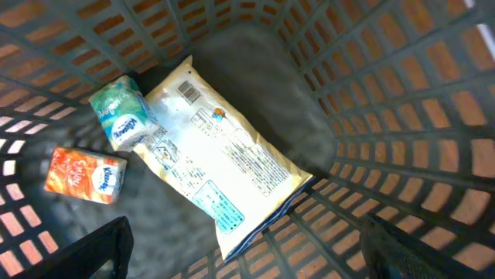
1. Suppose the image is a map with north at the bottom. Is the teal pack north of the orange snack packet @ (85, 177)?
[A] no [B] yes
[A]
2. To move the teal pack to the centre of the picture, should it be slid right or left?
[A] left [B] right
[B]
3. Would tapping the teal pack from the right move it closer to the middle of the image?
[A] no [B] yes
[A]
